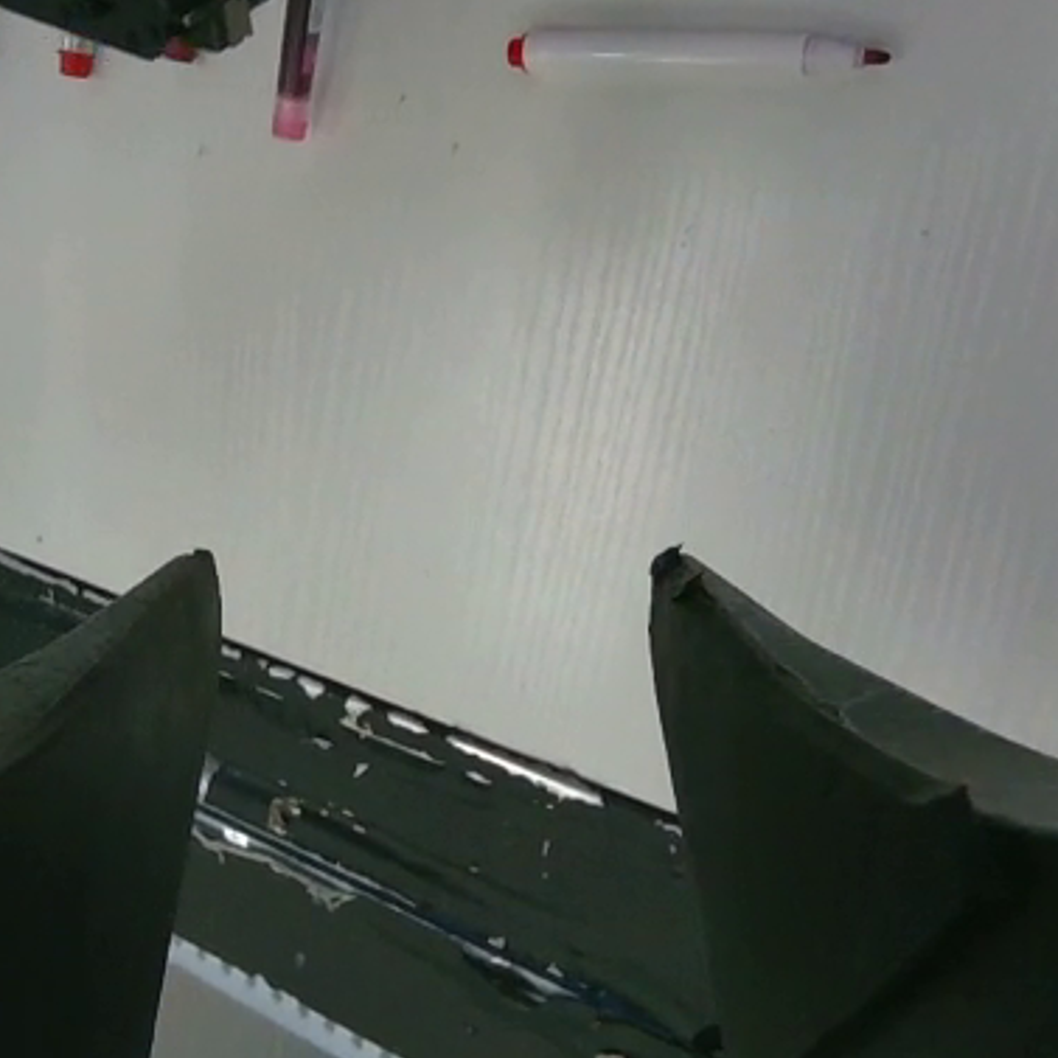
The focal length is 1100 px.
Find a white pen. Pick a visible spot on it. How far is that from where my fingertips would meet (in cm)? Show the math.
Where the fingertips would meet: pixel (432, 568), depth ≈ 14.9 cm
White pen: pixel (554, 54), depth ≈ 26.3 cm
Forward = object depth − fingertip depth = 26.3 − 14.9 = 11.4 cm
Right of the fingertips ≈ 2.8 cm
Down from the fingertips ≈ -11.1 cm
Straight-line distance = √(forward² + right² + down²) = √(11.4² + 2.8² + (-11.1)²) = 16.2 cm
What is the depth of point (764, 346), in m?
0.255
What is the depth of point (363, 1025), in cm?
34.8
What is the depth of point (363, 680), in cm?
33.0
